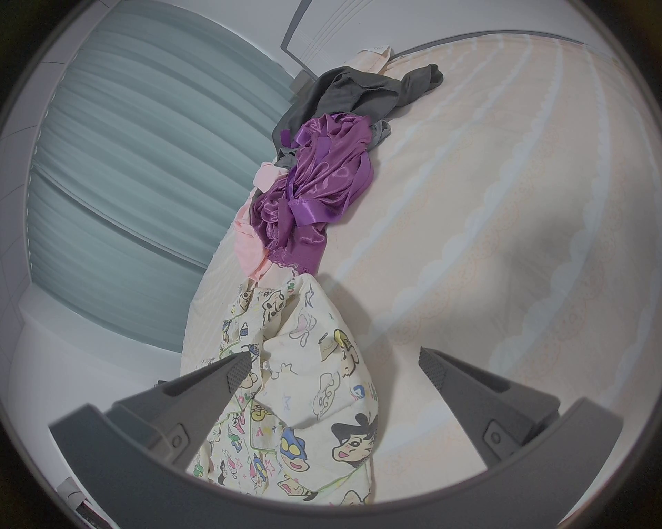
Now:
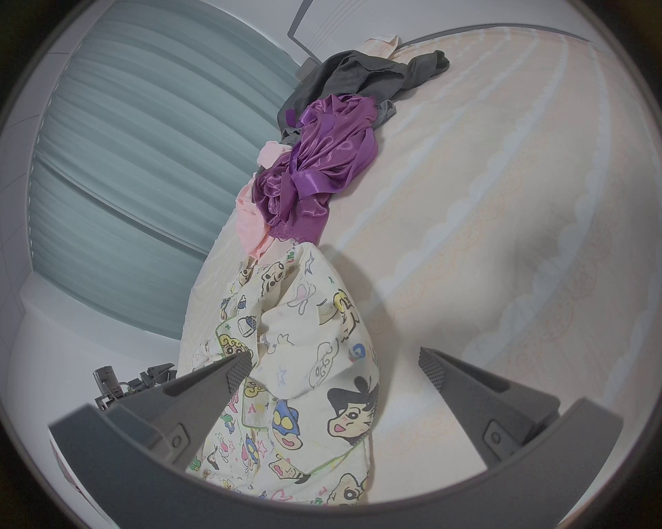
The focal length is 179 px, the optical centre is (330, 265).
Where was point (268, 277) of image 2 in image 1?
[269, 306]
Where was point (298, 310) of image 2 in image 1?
[299, 342]
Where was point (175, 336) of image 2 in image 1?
[175, 349]
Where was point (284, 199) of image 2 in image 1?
[282, 226]
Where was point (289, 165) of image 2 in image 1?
[285, 190]
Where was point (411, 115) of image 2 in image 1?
[406, 137]
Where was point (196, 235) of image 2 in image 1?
[195, 250]
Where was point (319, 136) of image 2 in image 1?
[315, 162]
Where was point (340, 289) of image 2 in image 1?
[340, 329]
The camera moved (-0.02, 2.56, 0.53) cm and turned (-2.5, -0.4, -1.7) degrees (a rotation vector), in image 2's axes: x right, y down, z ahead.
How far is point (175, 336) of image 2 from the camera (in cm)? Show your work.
Match in image 1: (175, 349)
Lens distortion: too large to triangulate
Depth ≈ 185.4 cm
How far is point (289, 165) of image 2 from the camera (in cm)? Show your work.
Match in image 1: (285, 190)
Lens distortion: too large to triangulate
Depth ≈ 25.3 cm
